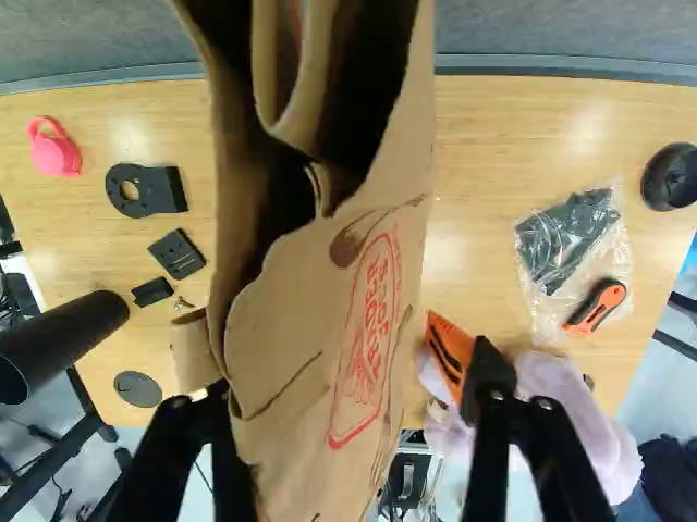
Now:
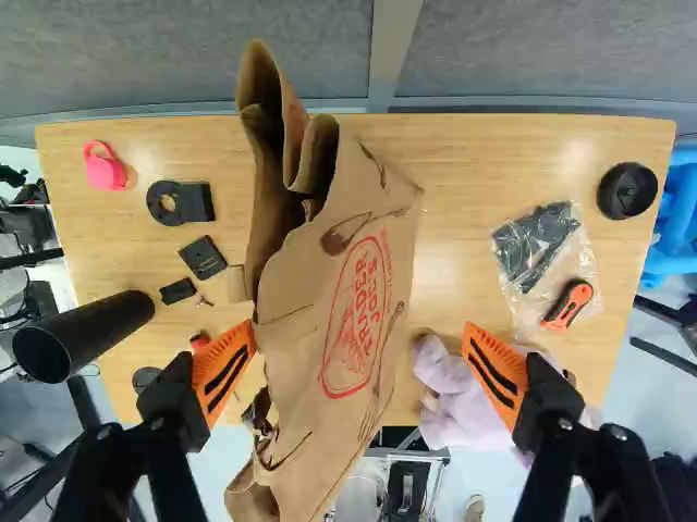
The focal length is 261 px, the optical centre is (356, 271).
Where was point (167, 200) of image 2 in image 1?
[129, 187]
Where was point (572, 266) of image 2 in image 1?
[605, 265]
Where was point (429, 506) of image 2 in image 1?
[429, 494]
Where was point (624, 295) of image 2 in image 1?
[658, 296]
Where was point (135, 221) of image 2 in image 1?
[96, 212]
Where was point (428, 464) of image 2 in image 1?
[429, 456]
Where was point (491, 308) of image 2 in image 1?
[509, 310]
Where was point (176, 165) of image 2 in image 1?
[139, 144]
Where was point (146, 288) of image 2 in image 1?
[117, 288]
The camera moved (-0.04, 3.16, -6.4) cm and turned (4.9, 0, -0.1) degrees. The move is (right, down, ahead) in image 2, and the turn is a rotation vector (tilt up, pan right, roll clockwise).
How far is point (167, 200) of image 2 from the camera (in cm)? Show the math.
In image 1: (129, 187)
Lens distortion: small
Without the rotation = (129, 187) rotated by (-4.9, 0, 0.1) degrees = (134, 211)
Parallax in x = 134 - 167 = -33 px
Pixels from centre = 134 - 356 = -222 px
Depth = (focal length · move right - pixels from centre · move ahead) / parallax = (261 · (-0.04) - (-222) · (-6.4)) / (-33) = (-10.44 - 1420.8) / (-33) = -1431.24 / (-33) = 43.4 cm
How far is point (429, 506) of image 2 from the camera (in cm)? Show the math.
In image 1: (429, 494)
Lens distortion: small
Without the rotation = (429, 494) rotated by (-4.9, 0, 0.1) degrees = (435, 536)
Parallax in y = 536 - 506 = 30 px
Pixels from centre = 536 - 271 = 265 px
Depth = (focal length · move down - pixels from centre · move ahead) / parallax = (261 · 3.16 - 265 · (-6.4)) / 30 = (824.76 - (-1696)) / 30 = 2520.76 / 30 = 84.0 cm
